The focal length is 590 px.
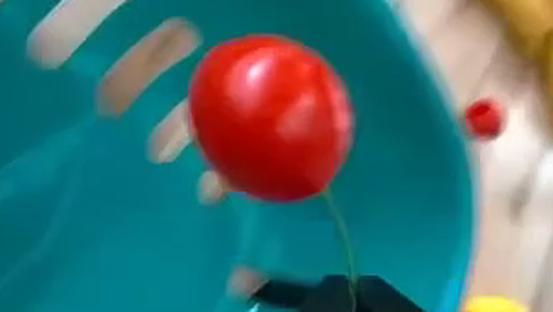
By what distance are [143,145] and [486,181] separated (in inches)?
9.30

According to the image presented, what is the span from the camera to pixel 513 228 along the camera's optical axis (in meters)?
0.386

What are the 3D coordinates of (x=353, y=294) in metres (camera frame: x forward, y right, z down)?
(0.095, 0.013, 0.023)

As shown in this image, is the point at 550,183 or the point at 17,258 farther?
the point at 550,183

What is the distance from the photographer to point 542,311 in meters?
0.398

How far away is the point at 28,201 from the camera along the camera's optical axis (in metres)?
0.198

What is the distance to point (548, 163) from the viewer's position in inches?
16.89

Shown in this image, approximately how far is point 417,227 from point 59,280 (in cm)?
12.4

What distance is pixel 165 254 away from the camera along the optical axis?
22.5 centimetres

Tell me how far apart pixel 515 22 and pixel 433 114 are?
0.267 meters

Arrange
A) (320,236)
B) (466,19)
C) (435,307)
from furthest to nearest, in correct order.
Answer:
(466,19) → (320,236) → (435,307)

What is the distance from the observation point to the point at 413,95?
0.180m

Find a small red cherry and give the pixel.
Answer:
(271,117)

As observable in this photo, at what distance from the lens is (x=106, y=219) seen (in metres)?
0.214

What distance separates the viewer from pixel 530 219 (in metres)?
0.402

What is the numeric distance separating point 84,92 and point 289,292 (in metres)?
0.107

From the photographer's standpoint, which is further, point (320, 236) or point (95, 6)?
point (320, 236)

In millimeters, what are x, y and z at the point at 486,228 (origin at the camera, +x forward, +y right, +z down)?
(366, 133, 46)
